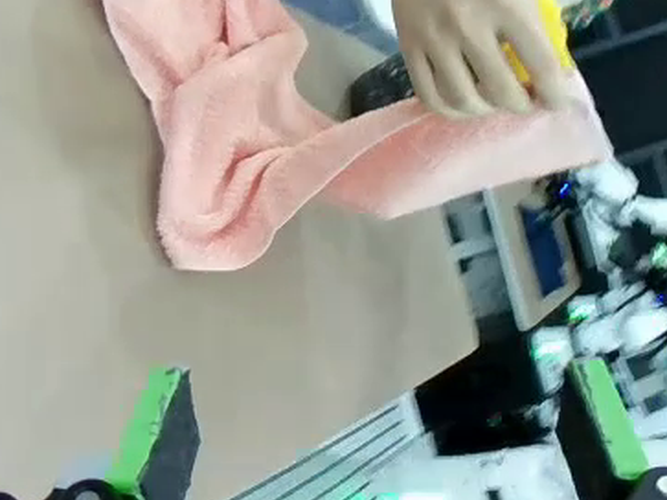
Need the camera-distance difference: pixel (425, 471) minus the towel @ (256, 118).
A) 19.7 cm
B) 34.5 cm
=> B) 34.5 cm
From the camera's viewpoint, is pixel (315, 260) closer in than pixel (276, 357)?
A) Yes
B) No
=> B) No
Quick one: depth of pixel (316, 28)?
A) 98.8 cm
B) 45.7 cm
=> A) 98.8 cm
Measure how far pixel (76, 390) and pixel (517, 313) are from each other.
A) 332.5 cm
B) 170.6 cm
=> B) 170.6 cm
Checking: how far is pixel (76, 390) from my camera right now?
A) 75.7 cm
B) 193.4 cm
C) 47.4 cm
D) 121.0 cm
=> C) 47.4 cm
Can you estimate how far the towel @ (256, 118) is from pixel (425, 471)?
A) 67.2 cm
B) 140.1 cm
=> A) 67.2 cm
At what distance from the camera does pixel (517, 313) appear?
A) 200.0 cm
B) 129.2 cm
=> A) 200.0 cm
